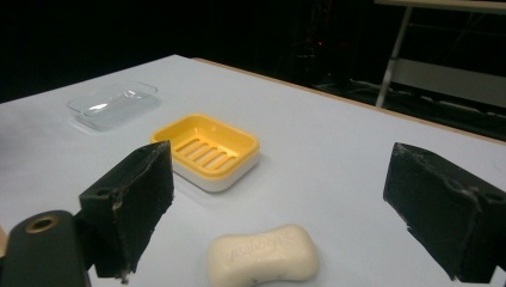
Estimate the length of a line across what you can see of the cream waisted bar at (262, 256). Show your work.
Physical size: about 9.0 cm
Opposite edges: (207, 262), (317, 251)
Size in the image = sqrt((317 - 207)^2 + (262 - 251)^2) = 111 px
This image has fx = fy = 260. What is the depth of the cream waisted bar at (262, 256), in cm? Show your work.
Depth = focal length * physical size / size in the image = 260 * 9.0 / 111 = 21.1 cm
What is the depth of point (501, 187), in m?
0.31
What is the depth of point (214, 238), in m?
0.25
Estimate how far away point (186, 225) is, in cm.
26.5
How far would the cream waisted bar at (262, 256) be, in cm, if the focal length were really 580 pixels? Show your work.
Depth = focal length * physical size / size in the image = 580 * 9.0 / 111 = 47.0 cm
